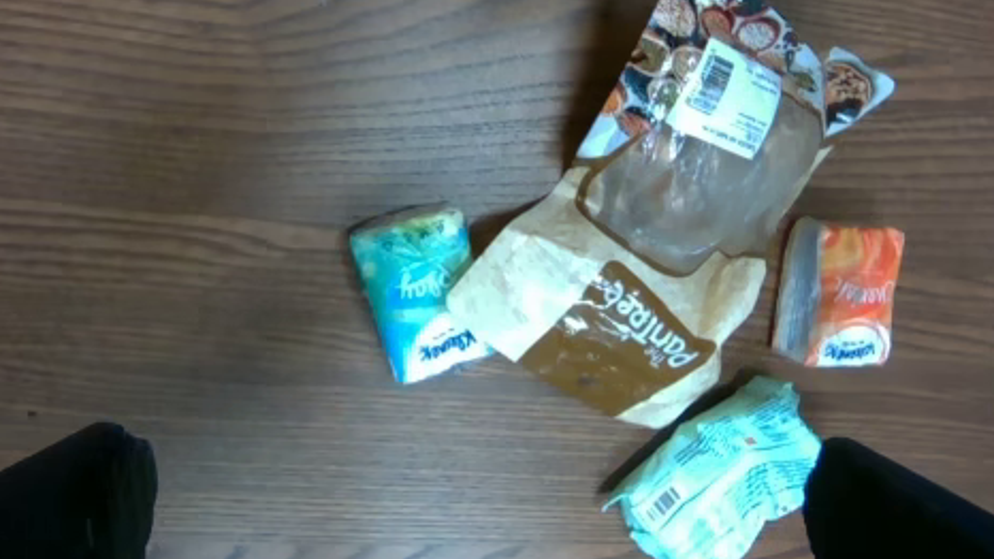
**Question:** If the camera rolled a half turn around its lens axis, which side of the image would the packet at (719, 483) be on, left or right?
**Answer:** Left

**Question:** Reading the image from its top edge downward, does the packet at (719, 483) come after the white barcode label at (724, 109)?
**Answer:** Yes

